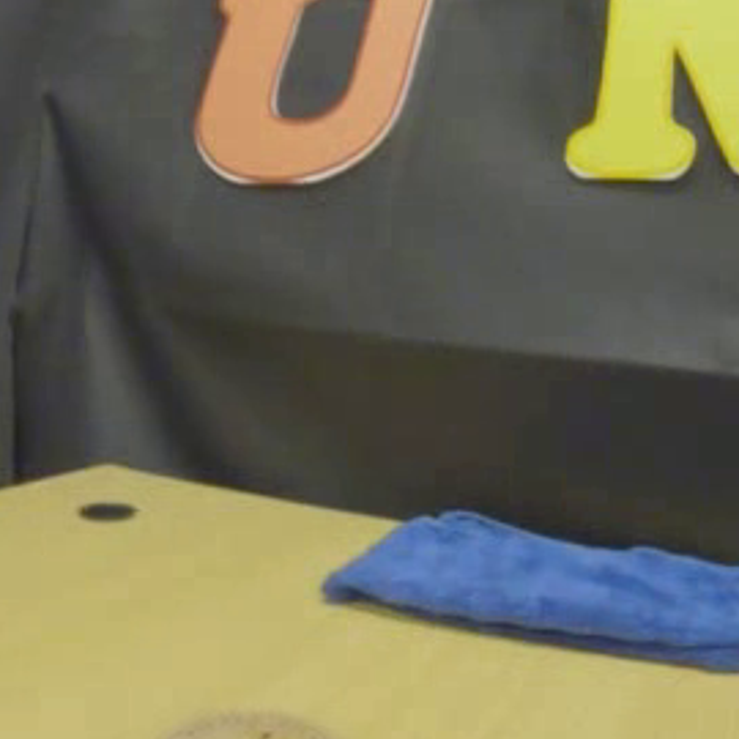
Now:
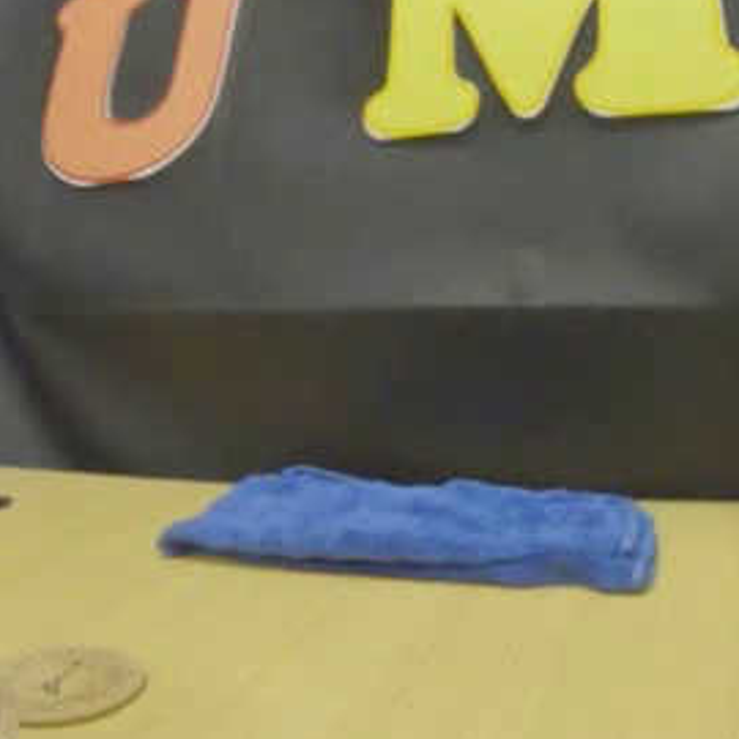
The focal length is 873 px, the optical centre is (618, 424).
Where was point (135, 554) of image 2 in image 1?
[295, 597]
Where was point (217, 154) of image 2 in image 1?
[395, 169]
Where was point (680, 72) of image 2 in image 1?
out of view
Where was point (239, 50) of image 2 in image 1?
[427, 61]
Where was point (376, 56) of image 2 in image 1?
[585, 88]
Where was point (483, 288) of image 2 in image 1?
[684, 347]
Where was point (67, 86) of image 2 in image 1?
[228, 74]
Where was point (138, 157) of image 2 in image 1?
[306, 160]
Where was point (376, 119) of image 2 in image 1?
[580, 155]
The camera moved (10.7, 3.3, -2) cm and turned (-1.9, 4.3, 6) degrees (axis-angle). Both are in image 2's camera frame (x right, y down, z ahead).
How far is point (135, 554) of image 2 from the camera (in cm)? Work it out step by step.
Same point in image 1: (295, 597)
Lens distortion: too large to triangulate
Depth by eye ≈ 59.2 cm
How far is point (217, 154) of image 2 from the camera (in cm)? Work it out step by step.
Same point in image 1: (395, 169)
Lens distortion: too large to triangulate
Depth by eye ≈ 78.2 cm
